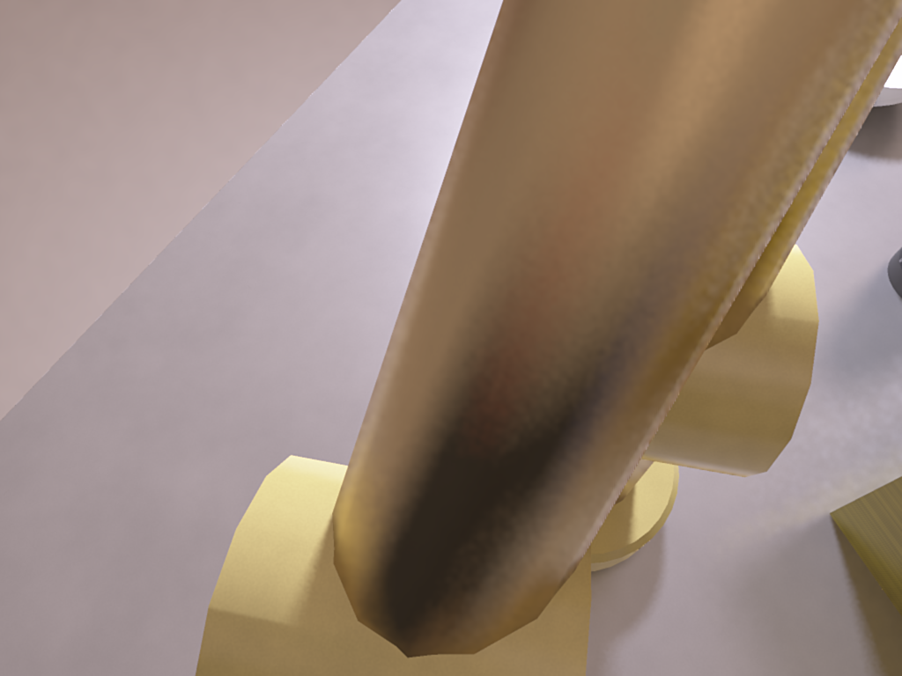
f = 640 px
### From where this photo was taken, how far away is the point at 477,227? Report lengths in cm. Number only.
12.6

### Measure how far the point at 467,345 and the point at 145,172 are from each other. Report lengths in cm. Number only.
197.3

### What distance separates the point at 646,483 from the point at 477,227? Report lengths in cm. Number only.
28.5

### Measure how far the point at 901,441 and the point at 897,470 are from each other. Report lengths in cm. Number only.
2.2

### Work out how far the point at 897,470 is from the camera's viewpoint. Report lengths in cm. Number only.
40.6

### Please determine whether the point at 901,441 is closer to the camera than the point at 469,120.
No.

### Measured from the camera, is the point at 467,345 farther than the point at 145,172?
No.

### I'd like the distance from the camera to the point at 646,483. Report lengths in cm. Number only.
36.8

